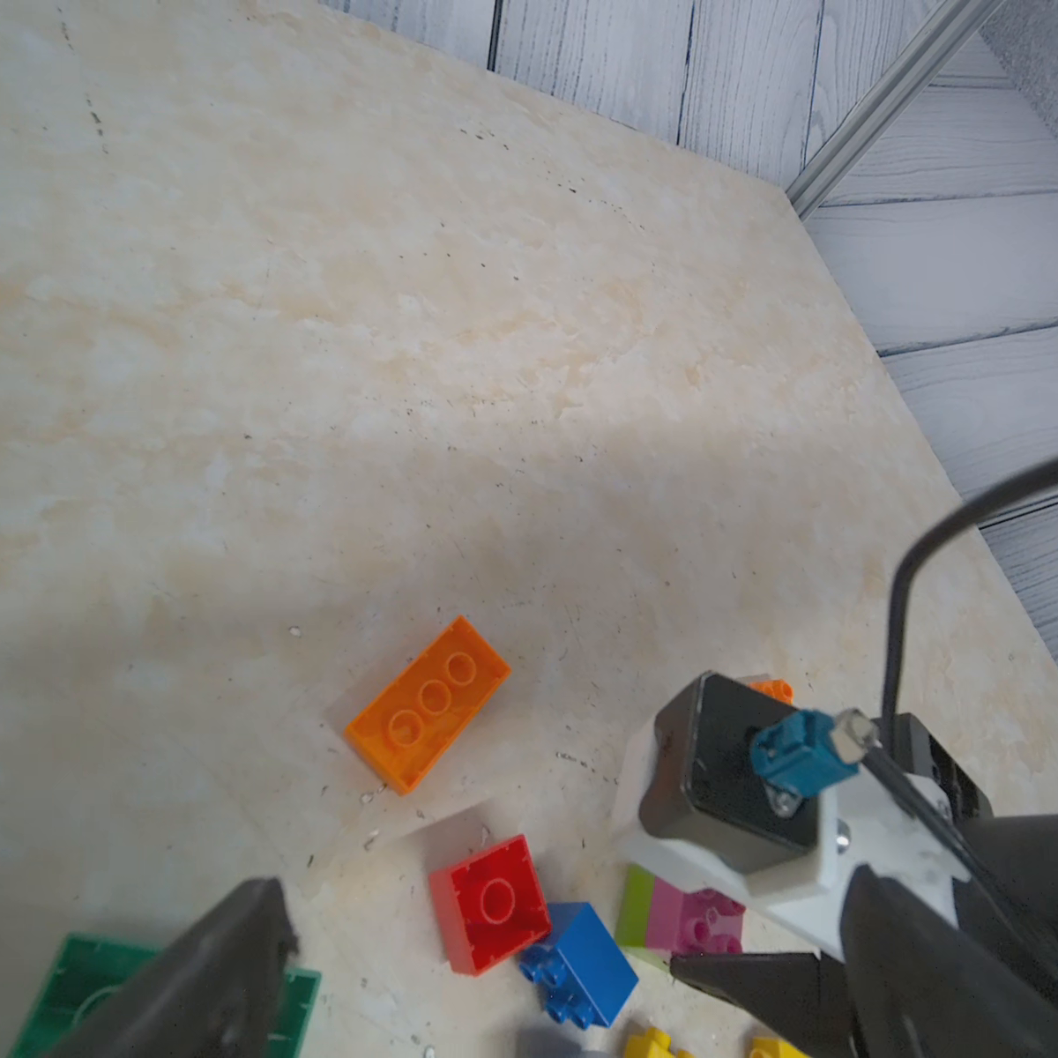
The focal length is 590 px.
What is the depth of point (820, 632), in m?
0.399
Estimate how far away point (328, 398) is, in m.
0.271
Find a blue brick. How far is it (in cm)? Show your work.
Position in the image: (575, 967)
Edge pixels: (541, 991), (614, 941)
Apparent size = sqrt((614 - 541)^2 + (991 - 941)^2) = 88 px
Physical size: about 3.0 cm
Depth = focal length * physical size / apparent size = 590 * 3.0 / 88 = 20.1 cm
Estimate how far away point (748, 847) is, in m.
0.128
